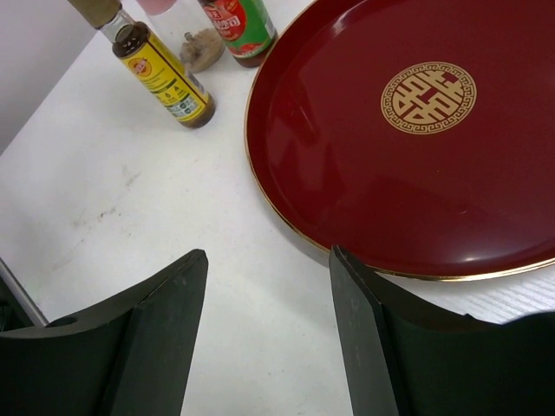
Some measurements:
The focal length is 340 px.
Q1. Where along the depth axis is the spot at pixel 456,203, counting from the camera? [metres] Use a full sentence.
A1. From the viewpoint of this photo, the spot at pixel 456,203 is 0.232 m away.

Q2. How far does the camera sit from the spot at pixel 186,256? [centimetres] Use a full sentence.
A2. Measured from the camera, the spot at pixel 186,256 is 13.2 cm away.

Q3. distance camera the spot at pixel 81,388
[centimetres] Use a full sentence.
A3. Relative to the camera, the spot at pixel 81,388 sits at a depth of 6.0 cm.

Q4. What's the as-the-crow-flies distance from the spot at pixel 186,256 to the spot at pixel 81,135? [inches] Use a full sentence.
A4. Going straight from the spot at pixel 186,256 to the spot at pixel 81,135 covers 15.9 in.

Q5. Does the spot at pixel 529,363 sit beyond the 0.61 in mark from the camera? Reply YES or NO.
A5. YES

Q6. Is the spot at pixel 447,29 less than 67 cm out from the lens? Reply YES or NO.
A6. YES

